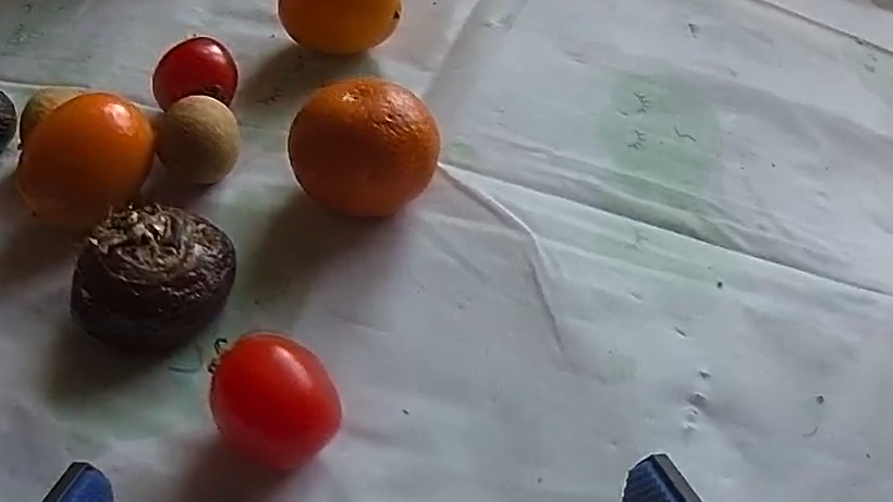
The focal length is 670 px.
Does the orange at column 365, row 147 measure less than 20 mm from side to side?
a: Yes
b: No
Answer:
b
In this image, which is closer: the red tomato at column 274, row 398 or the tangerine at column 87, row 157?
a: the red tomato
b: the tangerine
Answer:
a
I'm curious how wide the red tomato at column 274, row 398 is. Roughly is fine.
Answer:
27 mm
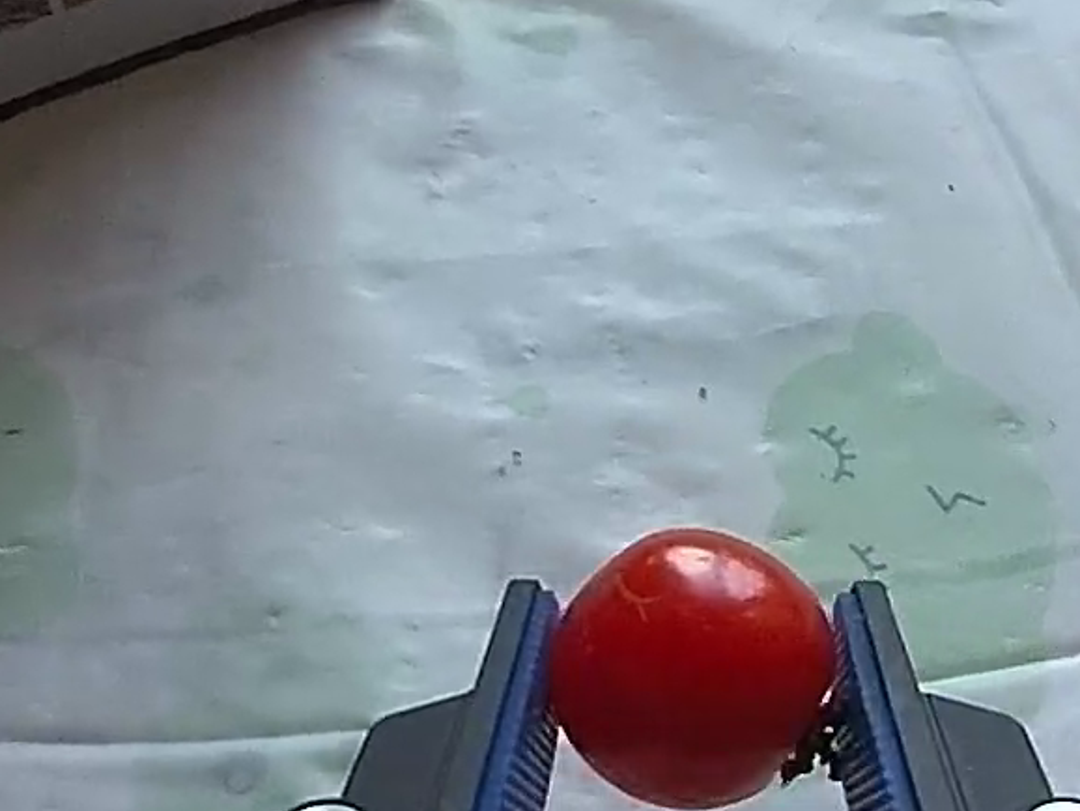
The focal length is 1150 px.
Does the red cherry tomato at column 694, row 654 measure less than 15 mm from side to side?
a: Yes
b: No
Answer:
b
